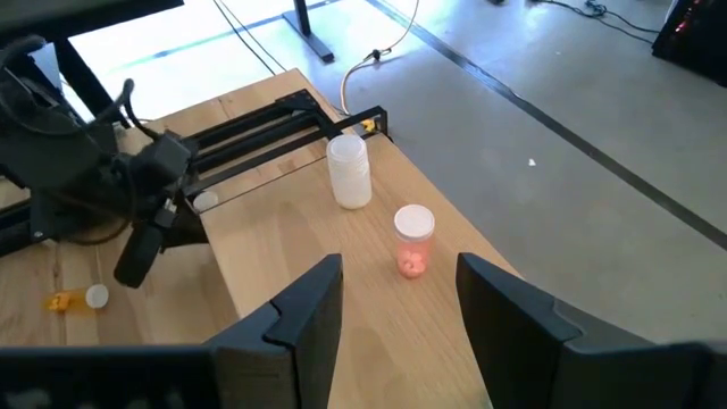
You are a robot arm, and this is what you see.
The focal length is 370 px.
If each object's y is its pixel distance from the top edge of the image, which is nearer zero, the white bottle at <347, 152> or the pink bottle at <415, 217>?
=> The white bottle
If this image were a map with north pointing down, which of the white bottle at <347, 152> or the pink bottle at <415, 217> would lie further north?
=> The pink bottle
